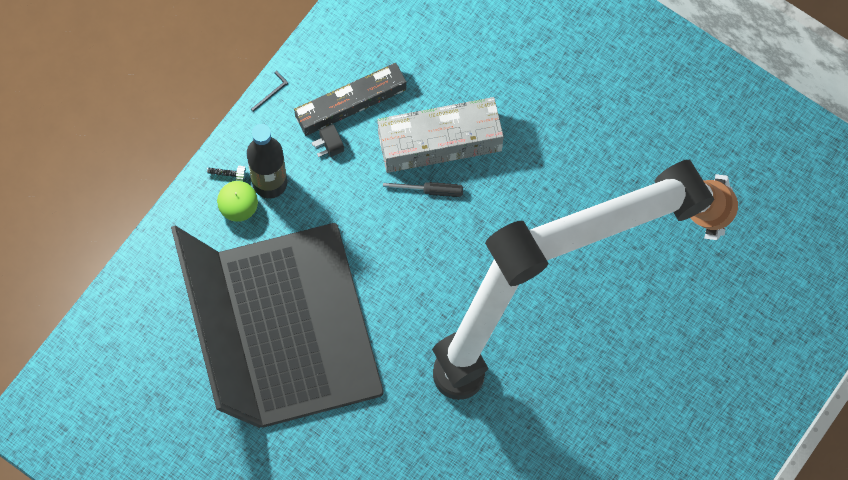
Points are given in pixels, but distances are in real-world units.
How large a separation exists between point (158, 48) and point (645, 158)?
4.173ft

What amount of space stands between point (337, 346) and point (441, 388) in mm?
188

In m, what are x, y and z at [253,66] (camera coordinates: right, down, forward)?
(-0.354, -0.360, 4.541)

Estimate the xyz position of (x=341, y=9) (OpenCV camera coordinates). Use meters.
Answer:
(-0.144, -0.401, 3.807)

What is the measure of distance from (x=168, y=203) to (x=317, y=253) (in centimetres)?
27.0

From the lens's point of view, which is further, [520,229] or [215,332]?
[215,332]

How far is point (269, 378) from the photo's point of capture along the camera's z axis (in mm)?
3583

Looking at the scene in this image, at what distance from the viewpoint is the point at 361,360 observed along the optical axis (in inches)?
141.55

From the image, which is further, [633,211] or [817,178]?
[817,178]

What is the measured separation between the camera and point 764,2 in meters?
3.573

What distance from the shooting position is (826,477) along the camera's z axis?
4276mm

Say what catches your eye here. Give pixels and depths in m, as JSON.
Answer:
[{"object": "laptop", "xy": [279, 325], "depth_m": 3.612}, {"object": "screwdriver", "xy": [432, 188], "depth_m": 3.683}]

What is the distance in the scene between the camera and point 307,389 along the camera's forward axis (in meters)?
3.579

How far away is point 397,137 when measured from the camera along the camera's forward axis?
12.002 feet

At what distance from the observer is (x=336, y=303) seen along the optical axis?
142.75 inches

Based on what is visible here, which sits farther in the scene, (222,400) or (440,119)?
(440,119)

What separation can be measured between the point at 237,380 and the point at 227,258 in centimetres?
24.1

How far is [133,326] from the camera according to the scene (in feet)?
11.887
